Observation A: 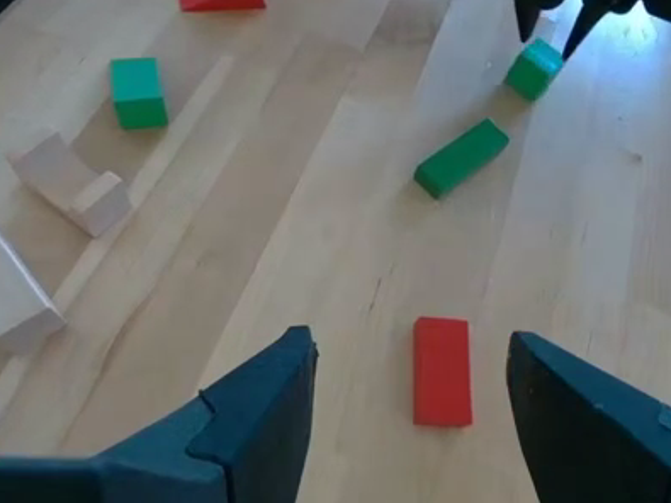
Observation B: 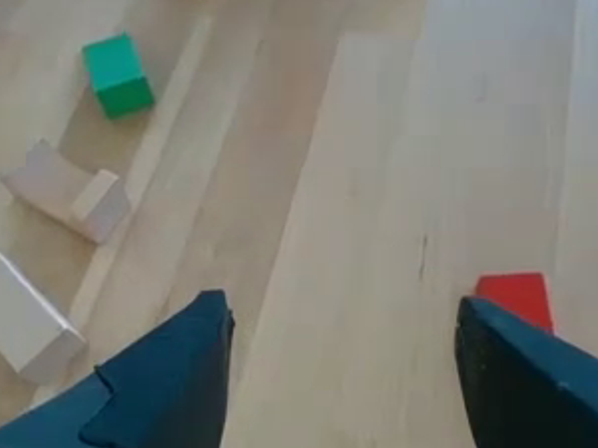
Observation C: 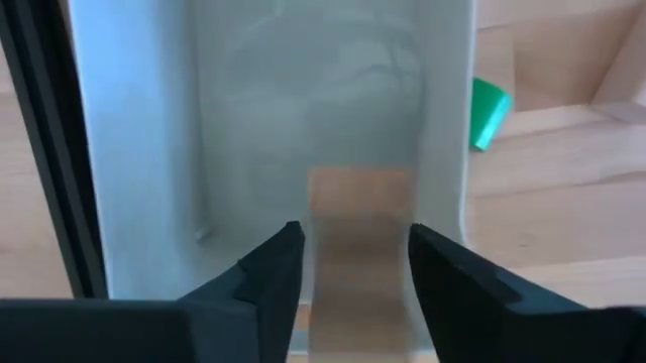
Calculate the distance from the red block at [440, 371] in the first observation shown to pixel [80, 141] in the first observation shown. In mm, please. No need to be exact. Taking depth into account, the red block at [440, 371] in the first observation shown and pixel [80, 141] in the first observation shown are 270 mm apart.
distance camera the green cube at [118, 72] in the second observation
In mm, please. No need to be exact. The green cube at [118, 72] in the second observation has a depth from the camera of 375 mm.
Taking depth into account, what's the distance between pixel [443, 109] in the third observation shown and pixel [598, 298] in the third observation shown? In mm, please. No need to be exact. Measured point to point, pixel [443, 109] in the third observation shown and pixel [598, 298] in the third observation shown are 161 mm apart.
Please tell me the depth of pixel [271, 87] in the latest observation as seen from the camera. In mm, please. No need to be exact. The depth of pixel [271, 87] in the latest observation is 183 mm.
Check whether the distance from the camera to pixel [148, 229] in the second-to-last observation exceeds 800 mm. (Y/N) N
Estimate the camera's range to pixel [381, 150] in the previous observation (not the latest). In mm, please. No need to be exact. The z-distance from the camera to pixel [381, 150] in the previous observation (not the latest) is 371 mm.
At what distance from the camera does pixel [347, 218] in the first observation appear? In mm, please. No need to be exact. Relative to the camera, pixel [347, 218] in the first observation sits at a depth of 366 mm.
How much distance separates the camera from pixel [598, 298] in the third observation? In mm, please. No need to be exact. The estimated depth of pixel [598, 298] in the third observation from the camera is 202 mm.
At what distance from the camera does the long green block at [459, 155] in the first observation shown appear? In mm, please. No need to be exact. Judging by eye, the long green block at [459, 155] in the first observation shown is 389 mm from the camera.
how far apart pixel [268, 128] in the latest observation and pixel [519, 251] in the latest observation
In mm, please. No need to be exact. Going straight from pixel [268, 128] in the latest observation to pixel [519, 251] in the latest observation covers 168 mm.
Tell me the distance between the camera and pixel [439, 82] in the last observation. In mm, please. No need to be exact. The estimated depth of pixel [439, 82] in the last observation from the camera is 165 mm.
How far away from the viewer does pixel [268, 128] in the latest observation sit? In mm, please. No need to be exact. Pixel [268, 128] in the latest observation appears at a camera distance of 186 mm.
